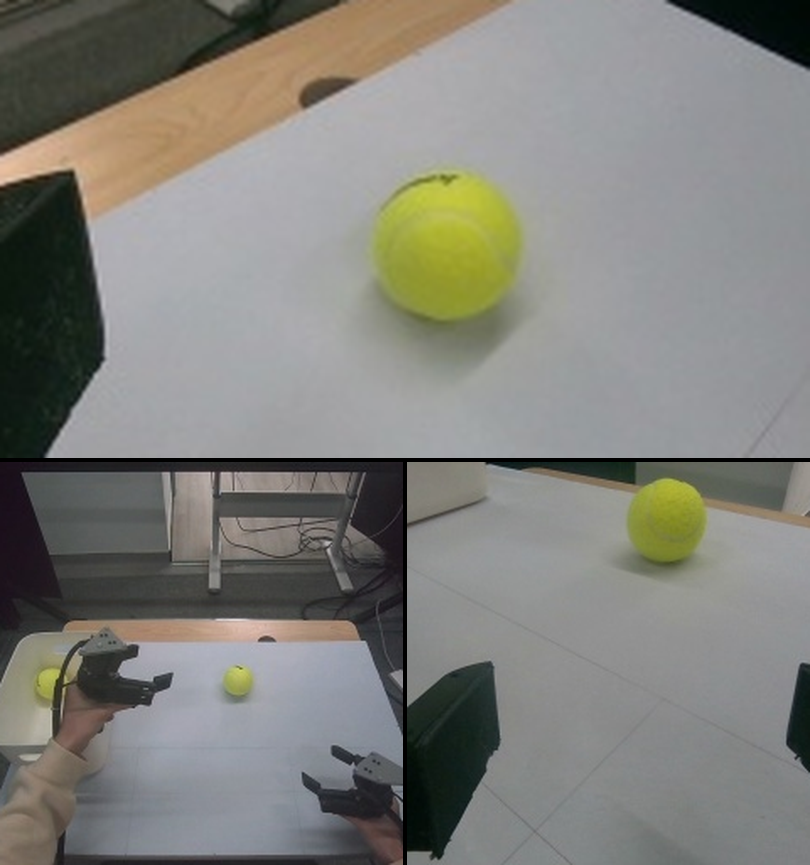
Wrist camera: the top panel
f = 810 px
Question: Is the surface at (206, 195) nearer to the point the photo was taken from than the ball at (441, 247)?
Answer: no

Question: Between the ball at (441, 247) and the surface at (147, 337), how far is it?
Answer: 13.6 cm

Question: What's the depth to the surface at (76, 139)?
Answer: 48.0 cm

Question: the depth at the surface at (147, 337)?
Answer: 35.3 cm

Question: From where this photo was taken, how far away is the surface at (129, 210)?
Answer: 40.9 cm

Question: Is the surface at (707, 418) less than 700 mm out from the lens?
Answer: yes

